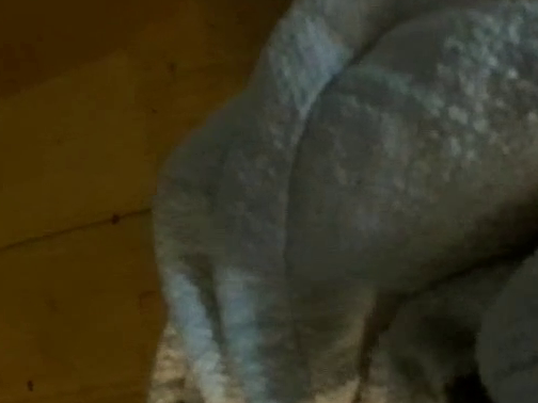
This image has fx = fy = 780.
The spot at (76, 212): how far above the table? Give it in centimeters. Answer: It's 0.0 cm up.
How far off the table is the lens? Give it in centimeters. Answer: The camera is at 28.5 cm.
